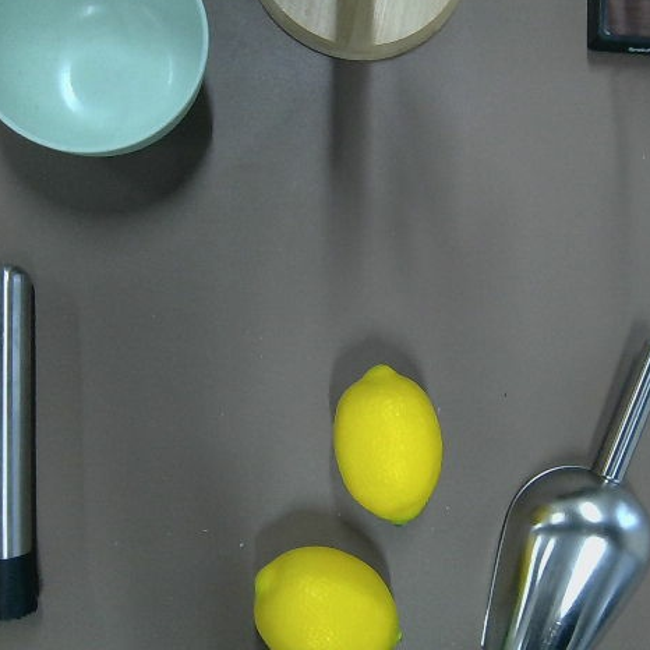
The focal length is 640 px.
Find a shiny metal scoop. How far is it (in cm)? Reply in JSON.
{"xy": [576, 539], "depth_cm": 40.2}
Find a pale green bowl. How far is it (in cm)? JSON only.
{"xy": [89, 67], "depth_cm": 41.1}
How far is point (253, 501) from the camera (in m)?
0.410
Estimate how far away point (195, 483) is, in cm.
40.7
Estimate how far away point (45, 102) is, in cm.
39.6
